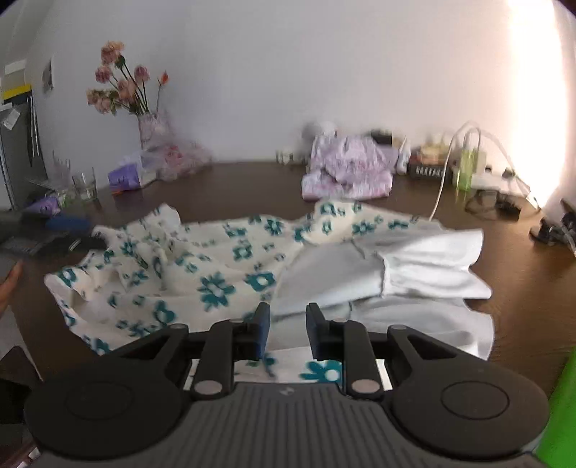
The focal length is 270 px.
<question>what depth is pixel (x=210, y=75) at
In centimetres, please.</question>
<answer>~75.2 cm</answer>
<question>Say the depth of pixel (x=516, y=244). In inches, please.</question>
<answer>~11.8 in</answer>
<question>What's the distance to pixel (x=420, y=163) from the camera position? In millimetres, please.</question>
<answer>~569 mm</answer>
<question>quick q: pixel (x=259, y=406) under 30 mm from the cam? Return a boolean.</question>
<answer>false</answer>
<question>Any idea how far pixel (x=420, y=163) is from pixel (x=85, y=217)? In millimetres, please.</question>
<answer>~869 mm</answer>
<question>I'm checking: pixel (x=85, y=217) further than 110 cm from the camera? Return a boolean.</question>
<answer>false</answer>
